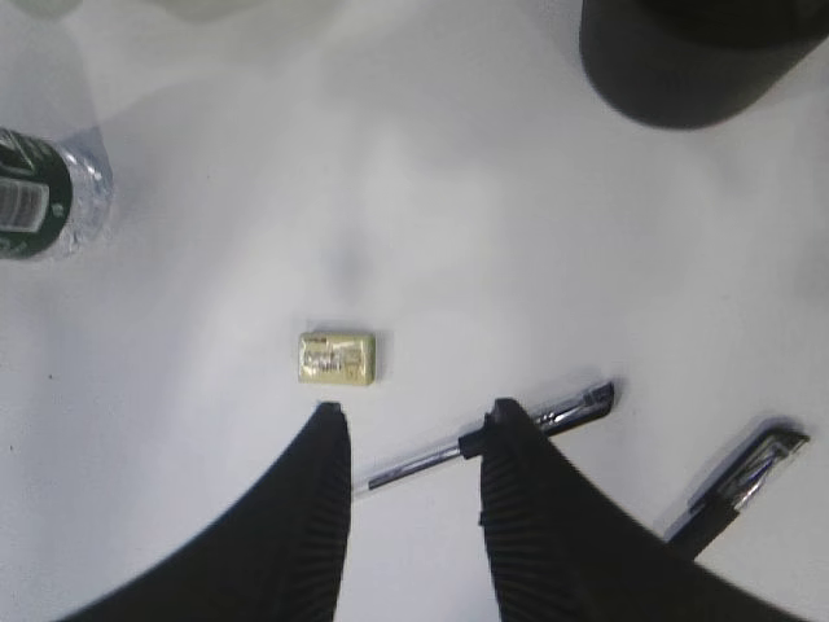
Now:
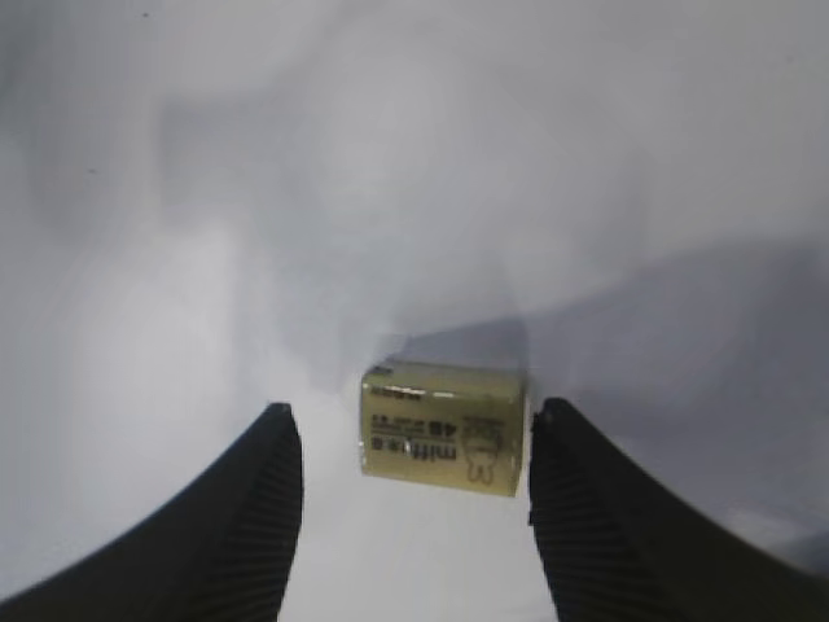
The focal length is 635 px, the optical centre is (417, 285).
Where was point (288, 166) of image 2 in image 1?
[277, 240]
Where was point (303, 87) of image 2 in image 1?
[286, 207]
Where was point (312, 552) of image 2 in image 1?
[278, 435]
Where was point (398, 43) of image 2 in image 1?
[326, 191]
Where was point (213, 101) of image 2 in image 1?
[246, 212]
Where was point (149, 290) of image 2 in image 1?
[205, 299]
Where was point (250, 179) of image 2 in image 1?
[260, 246]
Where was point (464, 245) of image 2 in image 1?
[353, 274]
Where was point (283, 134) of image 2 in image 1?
[276, 226]
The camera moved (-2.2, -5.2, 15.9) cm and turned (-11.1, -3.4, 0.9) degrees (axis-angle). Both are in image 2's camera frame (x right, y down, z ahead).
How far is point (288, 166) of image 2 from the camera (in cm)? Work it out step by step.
Match in image 1: (277, 240)
Lens distortion: small
Without the rotation = (277, 240) rotated by (11.1, 3.4, -0.9) degrees = (311, 116)
Parallax in y = 116 - 166 = -50 px
Pixels from centre = 116 - 285 = -169 px
Depth = (focal length * move down - pixels from centre * move ahead) / parallax = (635 * (-5.2) - (-169) * 15.9) / (-50) = (-3302 - (-2687.1)) / (-50) = -614.9 / (-50) = 12.3 cm
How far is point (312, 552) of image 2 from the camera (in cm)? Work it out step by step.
Match in image 1: (278, 435)
Lens distortion: small
Without the rotation = (278, 435) rotated by (11.1, 3.4, -0.9) degrees = (322, 310)
Parallax in y = 310 - 552 = -242 px
Pixels from centre = 310 - 285 = 25 px
Depth = (focal length * move down - pixels from centre * move ahead) / parallax = (635 * (-5.2) - 25 * 15.9) / (-242) = (-3302 - 397.5) / (-242) = -3699.5 / (-242) = 15.3 cm
